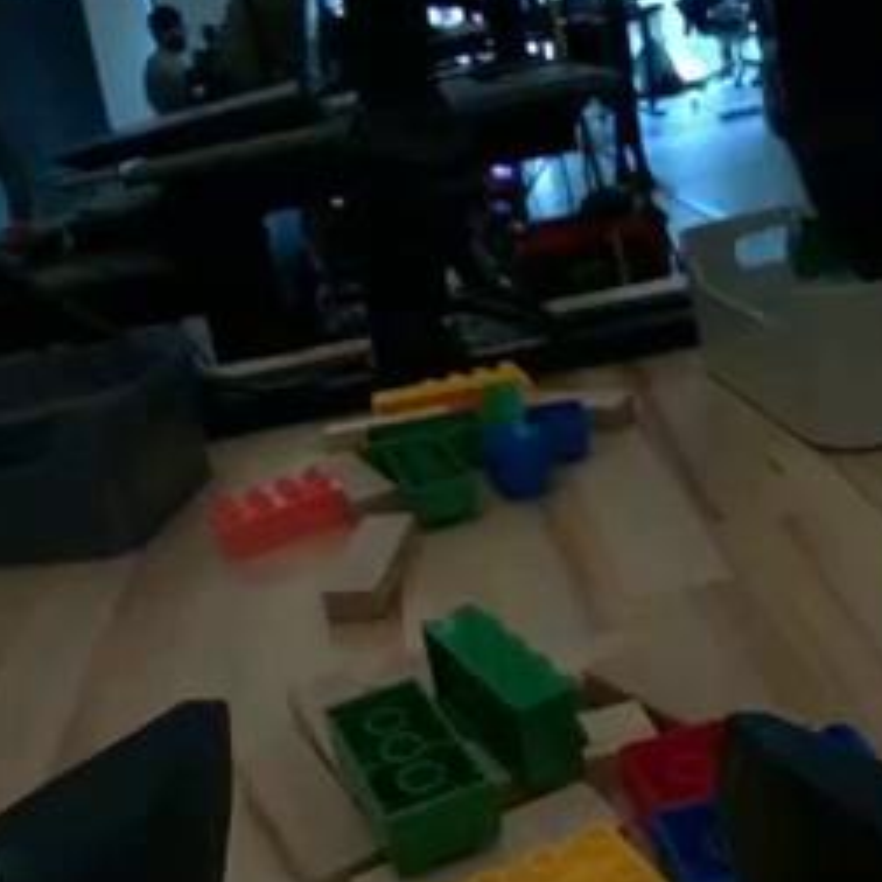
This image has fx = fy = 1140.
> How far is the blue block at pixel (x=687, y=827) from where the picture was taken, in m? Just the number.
0.299
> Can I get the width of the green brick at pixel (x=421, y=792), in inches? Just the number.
1.3
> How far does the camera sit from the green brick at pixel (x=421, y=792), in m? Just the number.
0.310
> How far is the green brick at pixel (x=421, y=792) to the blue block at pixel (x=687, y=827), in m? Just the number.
0.071
